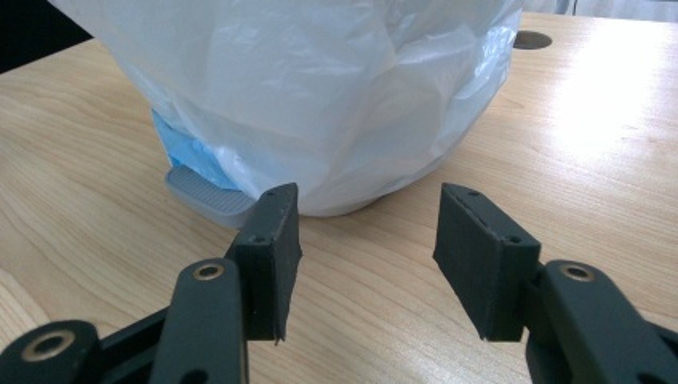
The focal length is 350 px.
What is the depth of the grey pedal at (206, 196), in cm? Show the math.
Actual size ~ 1.8 cm
Endpoints: (199, 213), (213, 184)
Size in the image = sqrt((213 - 199)**2 + (213 - 184)**2) = 32 px
Distance = focal length * actual size / size in the image = 350 * 1.8 / 32 = 19.7 cm
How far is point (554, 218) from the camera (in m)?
0.190
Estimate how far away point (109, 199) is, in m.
0.240
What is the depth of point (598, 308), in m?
0.058
